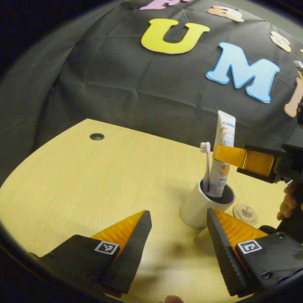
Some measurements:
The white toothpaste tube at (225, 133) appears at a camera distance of 204 mm.
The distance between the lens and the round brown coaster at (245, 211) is 301 mm.
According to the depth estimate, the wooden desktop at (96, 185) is 322 mm from the camera.
